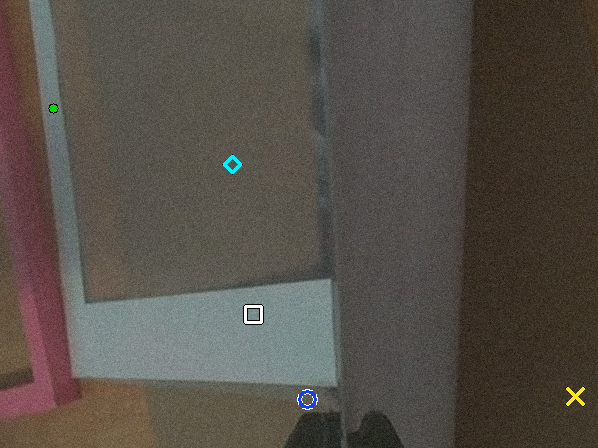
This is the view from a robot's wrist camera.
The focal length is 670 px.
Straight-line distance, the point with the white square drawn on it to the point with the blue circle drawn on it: 5.4cm.
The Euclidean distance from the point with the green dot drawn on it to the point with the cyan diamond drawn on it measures 17.7cm.
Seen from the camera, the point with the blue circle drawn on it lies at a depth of 34.7cm.
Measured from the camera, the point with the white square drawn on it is 36.7cm away.
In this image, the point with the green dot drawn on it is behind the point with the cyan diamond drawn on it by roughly 10.5cm.
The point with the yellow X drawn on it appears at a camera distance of 26.2cm.
